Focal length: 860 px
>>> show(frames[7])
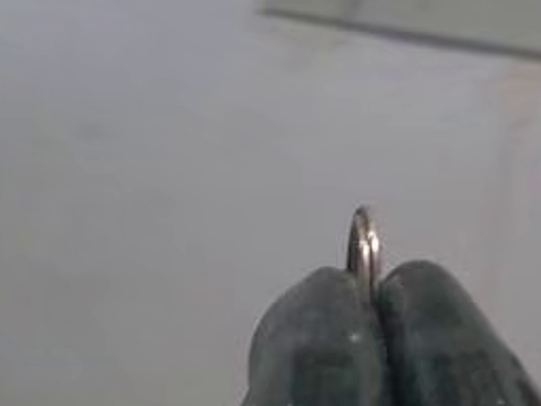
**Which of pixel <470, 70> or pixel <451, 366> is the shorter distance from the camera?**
Pixel <451, 366>

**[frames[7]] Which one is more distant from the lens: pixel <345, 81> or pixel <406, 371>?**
Pixel <345, 81>

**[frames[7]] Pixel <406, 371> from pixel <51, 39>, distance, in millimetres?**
920 mm

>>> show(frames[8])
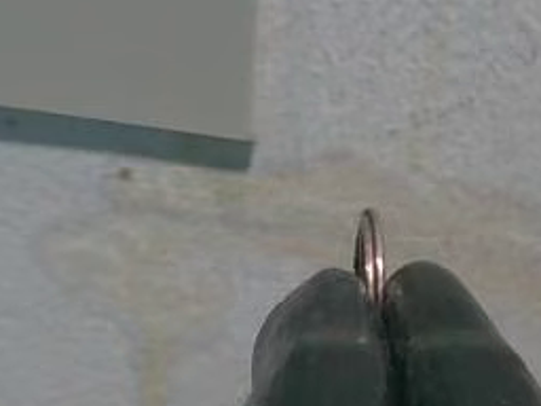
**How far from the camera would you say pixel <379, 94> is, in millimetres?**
186 mm

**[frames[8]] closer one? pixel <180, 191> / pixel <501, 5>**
Pixel <501, 5>

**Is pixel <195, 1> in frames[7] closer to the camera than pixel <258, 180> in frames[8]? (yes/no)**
No

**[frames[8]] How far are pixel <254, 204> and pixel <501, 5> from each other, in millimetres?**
68 mm

